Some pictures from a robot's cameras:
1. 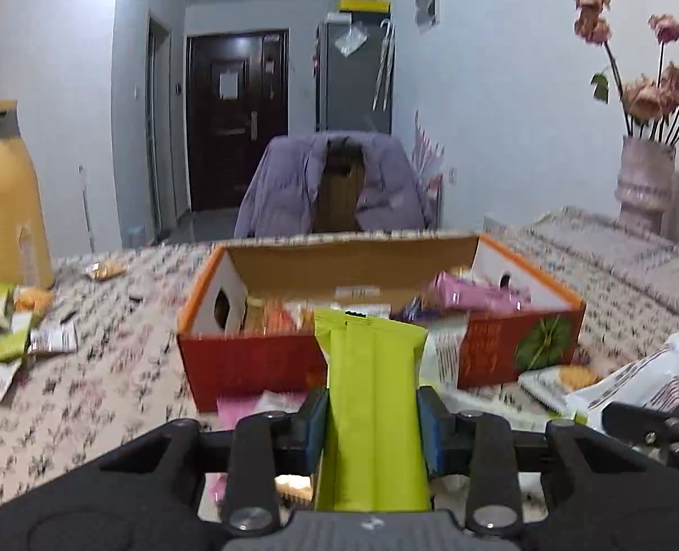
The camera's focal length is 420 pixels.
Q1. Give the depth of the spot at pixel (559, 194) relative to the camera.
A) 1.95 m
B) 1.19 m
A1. B

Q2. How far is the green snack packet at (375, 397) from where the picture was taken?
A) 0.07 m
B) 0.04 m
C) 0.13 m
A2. C

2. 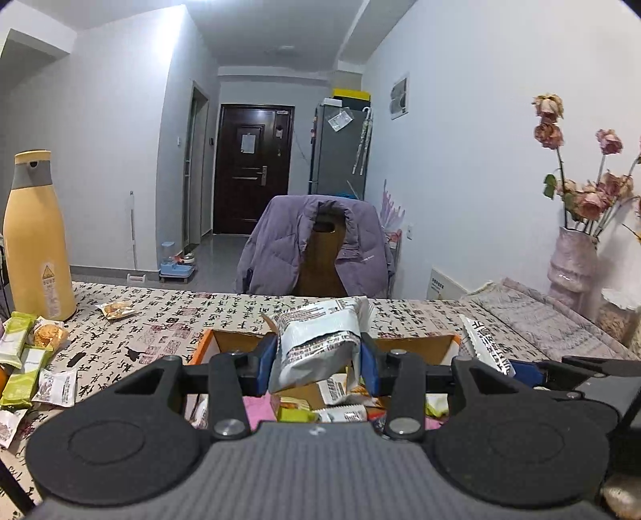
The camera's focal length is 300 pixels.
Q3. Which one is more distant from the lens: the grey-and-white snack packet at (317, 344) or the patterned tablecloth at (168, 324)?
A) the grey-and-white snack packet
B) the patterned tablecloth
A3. B

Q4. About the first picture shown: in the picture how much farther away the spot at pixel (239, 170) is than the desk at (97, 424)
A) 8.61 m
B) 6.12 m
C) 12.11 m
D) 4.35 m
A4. D

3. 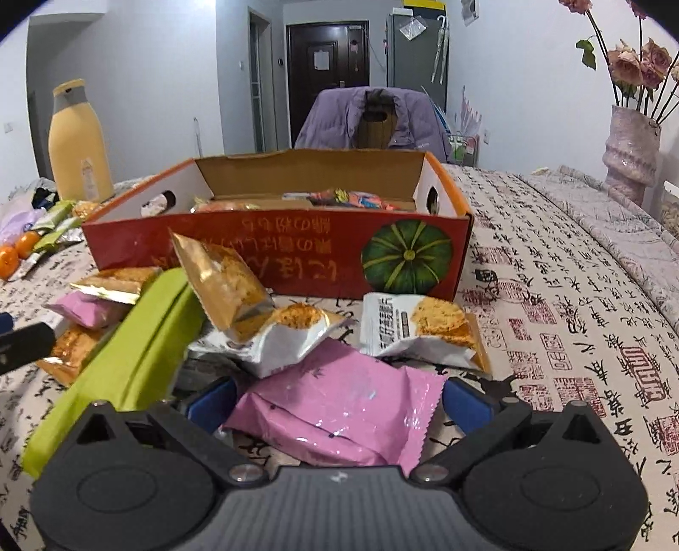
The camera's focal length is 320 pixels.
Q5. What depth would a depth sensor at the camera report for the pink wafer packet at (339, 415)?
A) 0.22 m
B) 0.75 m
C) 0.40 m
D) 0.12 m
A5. D

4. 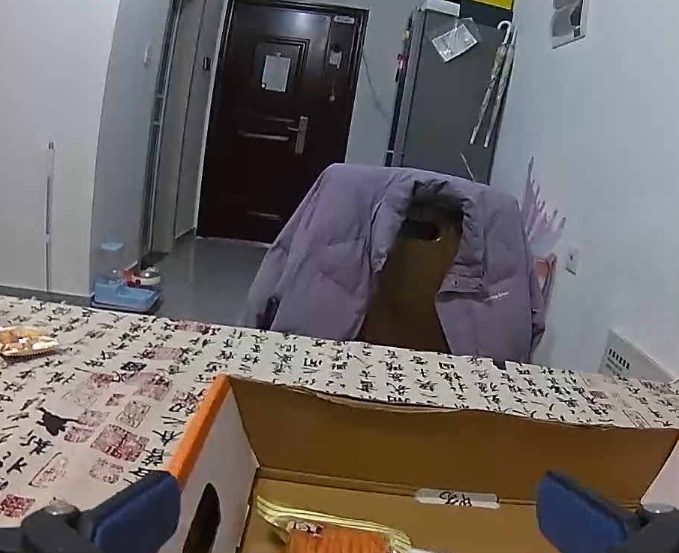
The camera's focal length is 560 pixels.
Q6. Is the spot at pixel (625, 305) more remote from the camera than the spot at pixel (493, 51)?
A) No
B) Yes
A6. A

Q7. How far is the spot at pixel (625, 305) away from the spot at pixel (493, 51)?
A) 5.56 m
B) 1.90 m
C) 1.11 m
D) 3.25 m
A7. B

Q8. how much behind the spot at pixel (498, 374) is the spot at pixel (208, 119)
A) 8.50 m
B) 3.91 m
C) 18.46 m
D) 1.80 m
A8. B

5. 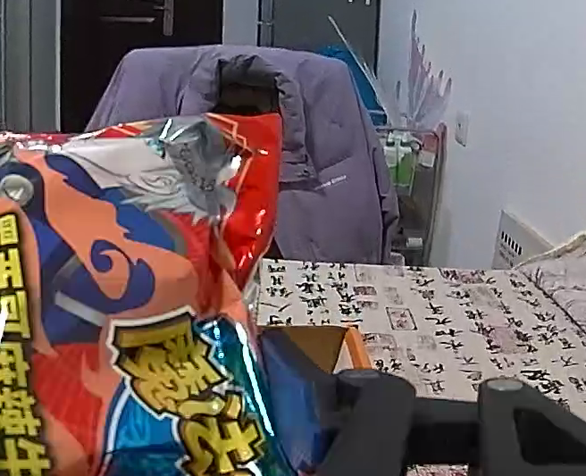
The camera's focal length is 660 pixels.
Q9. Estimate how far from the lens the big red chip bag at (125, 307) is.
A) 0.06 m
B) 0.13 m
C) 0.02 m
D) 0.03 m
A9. B

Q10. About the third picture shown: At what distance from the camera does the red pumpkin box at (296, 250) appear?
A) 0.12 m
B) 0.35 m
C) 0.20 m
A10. C

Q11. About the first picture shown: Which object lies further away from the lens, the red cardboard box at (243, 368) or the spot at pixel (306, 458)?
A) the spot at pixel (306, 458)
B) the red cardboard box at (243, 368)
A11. B

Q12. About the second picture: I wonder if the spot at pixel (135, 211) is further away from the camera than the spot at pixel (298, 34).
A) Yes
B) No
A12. B

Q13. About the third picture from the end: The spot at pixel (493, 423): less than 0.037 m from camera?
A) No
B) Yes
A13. A

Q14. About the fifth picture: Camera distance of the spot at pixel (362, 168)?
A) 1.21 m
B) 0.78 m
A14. A

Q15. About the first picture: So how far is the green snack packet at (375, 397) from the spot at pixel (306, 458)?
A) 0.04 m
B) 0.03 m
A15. A

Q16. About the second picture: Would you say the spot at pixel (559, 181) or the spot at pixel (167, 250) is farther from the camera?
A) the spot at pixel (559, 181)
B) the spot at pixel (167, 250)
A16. B

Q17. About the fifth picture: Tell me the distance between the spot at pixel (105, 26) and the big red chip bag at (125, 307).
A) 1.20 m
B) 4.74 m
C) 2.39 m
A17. B

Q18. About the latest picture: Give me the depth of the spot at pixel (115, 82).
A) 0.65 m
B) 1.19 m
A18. B

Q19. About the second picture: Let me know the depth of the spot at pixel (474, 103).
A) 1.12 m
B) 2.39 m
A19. A

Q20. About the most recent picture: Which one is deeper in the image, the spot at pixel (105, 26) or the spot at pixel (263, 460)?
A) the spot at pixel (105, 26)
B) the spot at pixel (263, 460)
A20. A

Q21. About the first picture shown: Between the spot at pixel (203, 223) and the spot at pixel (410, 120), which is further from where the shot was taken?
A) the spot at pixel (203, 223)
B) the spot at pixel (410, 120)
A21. A

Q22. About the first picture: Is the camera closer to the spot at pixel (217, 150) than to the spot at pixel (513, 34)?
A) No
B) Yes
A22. A

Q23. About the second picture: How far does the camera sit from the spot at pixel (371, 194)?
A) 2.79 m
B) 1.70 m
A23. A

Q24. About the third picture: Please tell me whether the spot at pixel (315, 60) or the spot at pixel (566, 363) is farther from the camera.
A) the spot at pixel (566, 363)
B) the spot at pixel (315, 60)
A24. B

